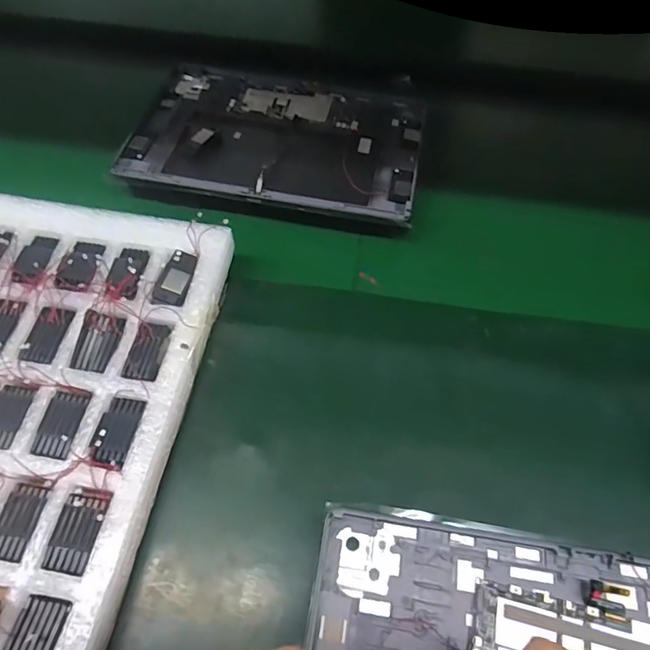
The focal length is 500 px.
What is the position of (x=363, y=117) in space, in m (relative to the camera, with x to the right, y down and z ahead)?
(0.036, -0.194, 0.469)

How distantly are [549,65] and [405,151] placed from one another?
766 millimetres

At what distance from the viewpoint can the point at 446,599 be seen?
0.26 metres

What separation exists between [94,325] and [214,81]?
0.985 ft

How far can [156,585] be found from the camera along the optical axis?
0.28m

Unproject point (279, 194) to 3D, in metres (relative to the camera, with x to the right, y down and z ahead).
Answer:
(-0.037, -0.108, 0.413)

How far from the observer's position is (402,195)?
1.354 feet

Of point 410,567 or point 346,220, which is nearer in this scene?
point 410,567

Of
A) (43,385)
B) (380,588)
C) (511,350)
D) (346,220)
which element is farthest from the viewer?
(346,220)

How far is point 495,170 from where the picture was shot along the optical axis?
1.14m

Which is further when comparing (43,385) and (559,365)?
(559,365)

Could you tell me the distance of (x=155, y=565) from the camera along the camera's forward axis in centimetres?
28.3

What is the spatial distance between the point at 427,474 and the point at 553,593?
0.303 feet

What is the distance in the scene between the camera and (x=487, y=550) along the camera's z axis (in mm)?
272

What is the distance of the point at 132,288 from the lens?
34.0cm

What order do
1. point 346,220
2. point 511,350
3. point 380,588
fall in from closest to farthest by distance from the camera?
point 380,588
point 511,350
point 346,220

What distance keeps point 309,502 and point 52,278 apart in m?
0.23

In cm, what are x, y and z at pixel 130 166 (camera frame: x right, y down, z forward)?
(-16.4, -13.4, 42.3)

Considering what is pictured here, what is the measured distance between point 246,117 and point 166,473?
12.78 inches

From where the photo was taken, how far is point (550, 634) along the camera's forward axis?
25.0 centimetres

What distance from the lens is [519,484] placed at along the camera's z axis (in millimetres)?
325

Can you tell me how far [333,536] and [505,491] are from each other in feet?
0.40

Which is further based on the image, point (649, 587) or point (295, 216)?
point (295, 216)
